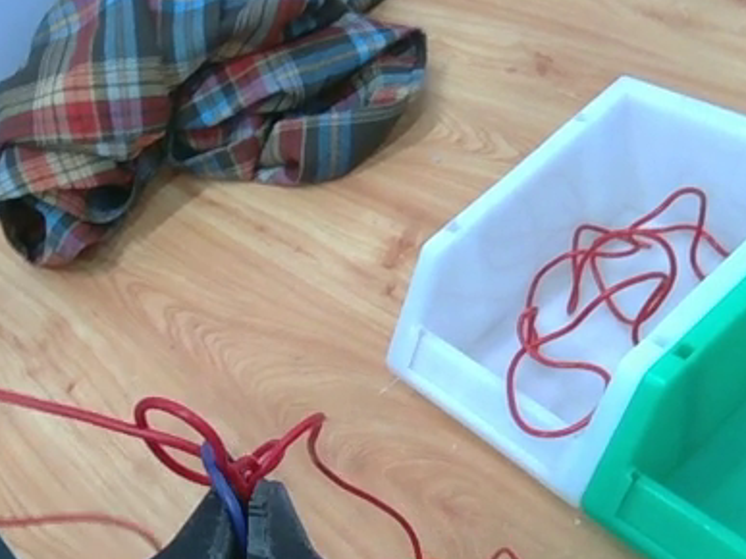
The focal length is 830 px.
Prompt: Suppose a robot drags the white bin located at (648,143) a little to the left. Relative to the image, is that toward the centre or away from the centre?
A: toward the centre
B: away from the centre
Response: A

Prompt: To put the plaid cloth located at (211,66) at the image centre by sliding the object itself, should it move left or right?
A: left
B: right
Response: B

